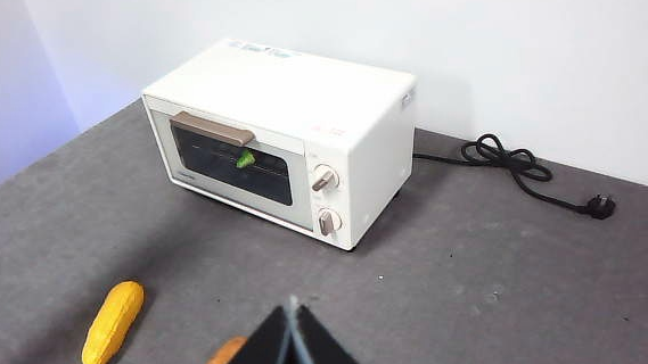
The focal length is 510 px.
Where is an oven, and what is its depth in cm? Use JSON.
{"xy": [295, 90], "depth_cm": 72.8}
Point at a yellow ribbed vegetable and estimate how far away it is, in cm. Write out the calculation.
Location: (113, 323)
Endpoints: (94, 316), (127, 335)
Size in pixels = sqrt((127 - 94)^2 + (335 - 316)^2) = 38 px
Physical size ≈ 4.8 cm
Distance = focal length * physical size / size in pixels = 510 * 4.8 / 38 = 64.4 cm
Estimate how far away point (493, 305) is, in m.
0.673
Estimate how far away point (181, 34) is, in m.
1.163
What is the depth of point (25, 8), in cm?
146.1
